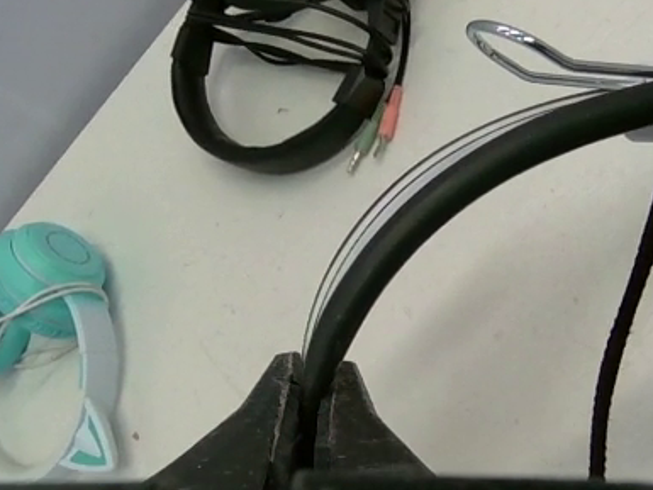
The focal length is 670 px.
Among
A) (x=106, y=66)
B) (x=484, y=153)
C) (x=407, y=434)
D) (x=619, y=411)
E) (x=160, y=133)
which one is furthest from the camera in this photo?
(x=106, y=66)

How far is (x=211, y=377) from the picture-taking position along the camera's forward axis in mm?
428

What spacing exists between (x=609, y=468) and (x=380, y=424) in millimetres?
230

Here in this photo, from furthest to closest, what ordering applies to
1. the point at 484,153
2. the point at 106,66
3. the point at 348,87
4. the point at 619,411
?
the point at 106,66 > the point at 348,87 > the point at 619,411 > the point at 484,153

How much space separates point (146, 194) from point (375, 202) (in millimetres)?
210

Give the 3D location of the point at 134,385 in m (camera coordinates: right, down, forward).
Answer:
(-0.135, 0.099, 0.465)

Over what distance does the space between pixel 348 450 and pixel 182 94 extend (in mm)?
408

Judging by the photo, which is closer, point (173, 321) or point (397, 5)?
point (397, 5)

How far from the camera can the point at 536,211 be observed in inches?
13.44

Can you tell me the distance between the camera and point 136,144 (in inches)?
21.34

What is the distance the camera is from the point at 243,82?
1.616ft

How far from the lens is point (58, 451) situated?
45.4 cm

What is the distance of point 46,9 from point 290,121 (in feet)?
0.723

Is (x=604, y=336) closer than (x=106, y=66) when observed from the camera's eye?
Yes

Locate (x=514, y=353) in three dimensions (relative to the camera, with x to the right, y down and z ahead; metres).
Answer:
(0.093, 0.054, 0.325)

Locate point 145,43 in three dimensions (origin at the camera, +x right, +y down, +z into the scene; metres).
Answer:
(-0.153, -0.170, 0.580)

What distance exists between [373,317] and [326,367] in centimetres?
25.8

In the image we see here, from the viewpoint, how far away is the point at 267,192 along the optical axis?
0.449 m

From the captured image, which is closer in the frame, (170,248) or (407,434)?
(407,434)

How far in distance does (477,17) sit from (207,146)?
0.609 ft

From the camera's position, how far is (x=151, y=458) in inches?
17.15

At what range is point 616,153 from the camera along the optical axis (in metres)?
0.328

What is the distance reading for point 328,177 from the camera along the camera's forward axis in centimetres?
42.4
